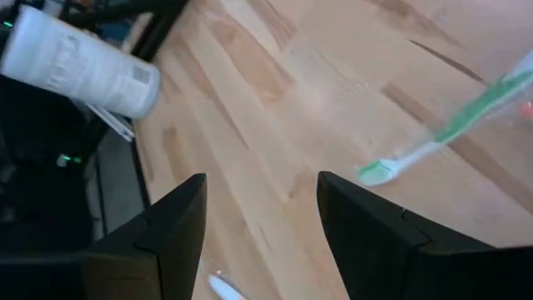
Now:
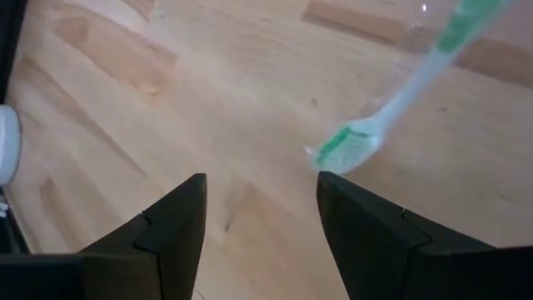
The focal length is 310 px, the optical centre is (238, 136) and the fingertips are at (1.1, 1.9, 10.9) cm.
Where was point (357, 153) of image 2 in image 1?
[380, 177]
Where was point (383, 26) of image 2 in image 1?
[422, 112]
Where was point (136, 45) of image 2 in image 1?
[268, 62]
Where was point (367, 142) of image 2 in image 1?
[387, 173]
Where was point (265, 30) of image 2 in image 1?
[355, 88]
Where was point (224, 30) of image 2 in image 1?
[330, 78]
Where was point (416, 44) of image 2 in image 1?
[436, 129]
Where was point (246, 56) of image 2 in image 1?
[338, 99]
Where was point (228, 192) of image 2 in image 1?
[299, 175]
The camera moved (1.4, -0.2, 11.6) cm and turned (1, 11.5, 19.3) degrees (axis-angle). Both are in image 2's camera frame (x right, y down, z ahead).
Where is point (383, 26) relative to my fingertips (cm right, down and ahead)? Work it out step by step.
Same point in image 1: (422, 112)
Lens distortion: small
Without the rotation = (422, 112) rotated by (-1, -11.5, -19.3) degrees = (331, 75)
Parallax in x = 331 − 383 = -52 px
Pixels from centre = 331 − 238 = 93 px
Depth = (focal length × move right − pixels from centre × move ahead) / parallax = (310 × 1.4 − 93 × 11.6) / (-52) = (434 − 1078.8) / (-52) = -644.8 / (-52) = 12.4 cm
Right of the camera = (x − centre x) × depth / focal length = (383 − 238) × 12.4 / 310 = 5.8 cm
Down from the camera = (y − centre y) × depth / focal length = (26 − 136) × 12.4 / 310 = -4.4 cm
Offset = (right, down, depth) − fingertips = (5.8, -4.4, 12.4) − (1.1, 1.9, 10.9) = (4.7, -6.3, 1.5) cm
Between the fingers? no
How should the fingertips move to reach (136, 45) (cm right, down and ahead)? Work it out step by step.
Same point in image 1: (268, 62)
Lens distortion: small
Without the rotation = (268, 62) rotated by (-1, -11.5, -19.3) degrees = (181, 72)
Parallax in x = 181 − 136 = 45 px
Pixels from centre = 181 − 238 = -57 px
Depth = (focal length × move right − pixels from centre × move ahead) / parallax = (310 × 1.4 − (-57) × 11.6) / 45 = (434 − (-661.2)) / 45 = 1095.2 / 45 = 24.3 cm
Right of the camera = (x − centre x) × depth / focal length = (136 − 238) × 24.3 / 310 = -8.0 cm
Down from the camera = (y − centre y) × depth / focal length = (45 − 136) × 24.3 / 310 = -7.1 cm
Offset = (right, down, depth) − fingertips = (-8.0, -7.1, 24.3) − (1.1, 1.9, 10.9) = (-9.1, -9.0, 13.4) cm
Between the fingers? no
